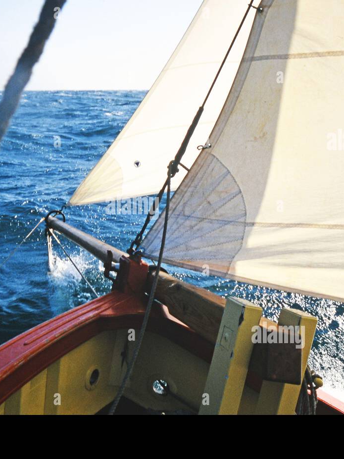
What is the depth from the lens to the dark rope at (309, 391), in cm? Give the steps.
Edge pixels: (309, 366), (297, 414)
Actual size parallel to the image plane ≈ 27.3 cm
Size in pixels = √((309 - 297)² + (414 - 366)²) = 49 px
Focal length ≈ 370 px
Depth = focal length · actual size / size in pixels = 370 · 27.3 / 49 = 206.1 cm
